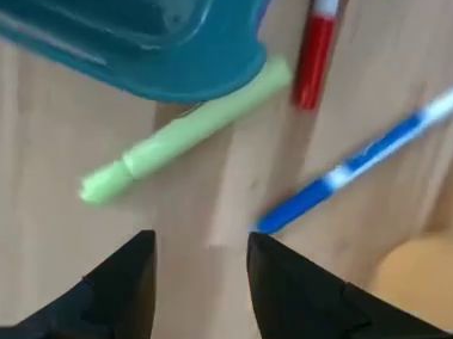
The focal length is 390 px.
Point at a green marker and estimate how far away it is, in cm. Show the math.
Position in the image: (179, 135)
Edge pixels: (81, 198), (287, 68)
Apparent size = √((287 − 81)² + (198 − 68)²) = 244 px
True size ≈ 12.2 cm
Distance from the camera = focal length × true size ÷ apparent size = 390 × 12.2 ÷ 244 = 19.5 cm
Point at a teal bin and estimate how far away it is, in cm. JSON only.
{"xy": [151, 26], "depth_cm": 18.4}
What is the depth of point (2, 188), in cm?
20.8
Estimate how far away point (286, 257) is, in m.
0.088
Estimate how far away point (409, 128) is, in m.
0.208
